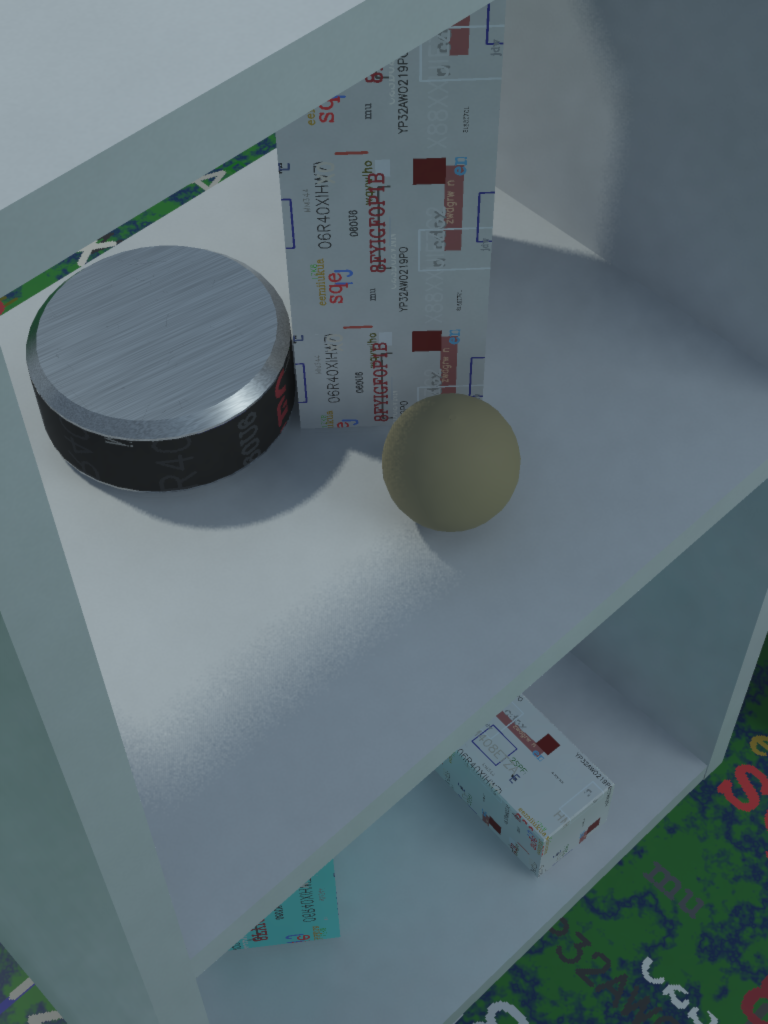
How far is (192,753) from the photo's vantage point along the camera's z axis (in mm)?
438

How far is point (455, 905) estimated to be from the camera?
2.225ft

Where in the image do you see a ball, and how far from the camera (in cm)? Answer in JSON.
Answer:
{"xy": [451, 462], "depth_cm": 45.2}

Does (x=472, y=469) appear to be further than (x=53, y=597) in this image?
Yes

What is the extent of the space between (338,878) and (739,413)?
297mm

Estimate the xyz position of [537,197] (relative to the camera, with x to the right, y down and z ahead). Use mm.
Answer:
(57, -116, 566)

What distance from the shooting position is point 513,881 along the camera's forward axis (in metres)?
0.685

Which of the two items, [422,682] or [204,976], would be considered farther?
[204,976]

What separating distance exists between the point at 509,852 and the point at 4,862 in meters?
0.283

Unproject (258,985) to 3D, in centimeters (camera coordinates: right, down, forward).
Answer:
(-5.4, 20.3, 65.8)

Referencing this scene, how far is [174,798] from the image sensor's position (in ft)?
1.411

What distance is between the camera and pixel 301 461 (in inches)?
19.78

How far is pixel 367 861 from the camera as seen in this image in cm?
69.1

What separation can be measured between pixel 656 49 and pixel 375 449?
0.504 ft

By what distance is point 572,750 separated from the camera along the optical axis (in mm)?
680

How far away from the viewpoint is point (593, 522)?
486 millimetres

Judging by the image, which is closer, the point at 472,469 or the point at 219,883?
the point at 219,883

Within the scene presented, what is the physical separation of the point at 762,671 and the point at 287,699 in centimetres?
38.3
